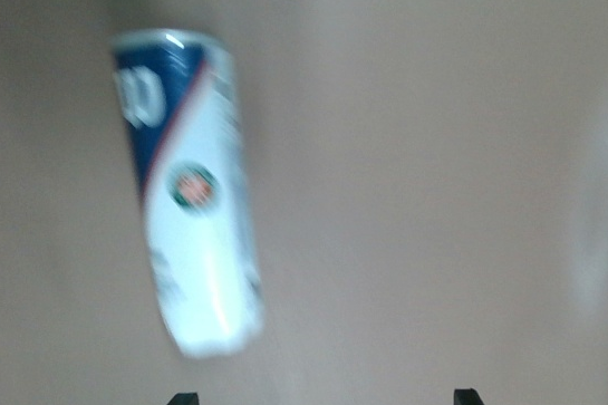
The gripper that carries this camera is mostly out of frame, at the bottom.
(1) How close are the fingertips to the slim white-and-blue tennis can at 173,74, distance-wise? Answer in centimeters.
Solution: Distance from the claw tips to the slim white-and-blue tennis can at 173,74 is estimated at 21.0 centimeters.
